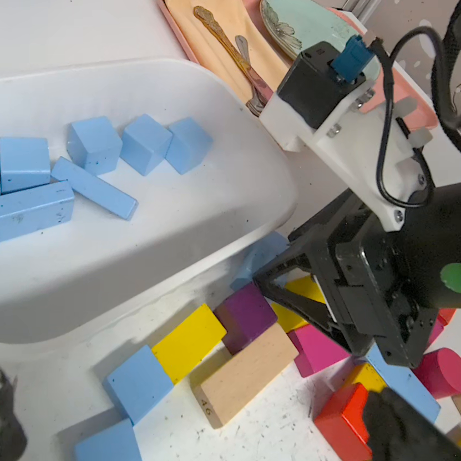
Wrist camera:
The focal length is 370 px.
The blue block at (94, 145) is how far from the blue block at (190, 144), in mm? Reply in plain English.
81 mm or so.
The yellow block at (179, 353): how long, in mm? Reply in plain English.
It measures roughly 46 mm.
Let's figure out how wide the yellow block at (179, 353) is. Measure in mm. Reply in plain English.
roughly 25 mm
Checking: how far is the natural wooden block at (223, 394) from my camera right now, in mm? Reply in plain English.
Close to 225 mm.
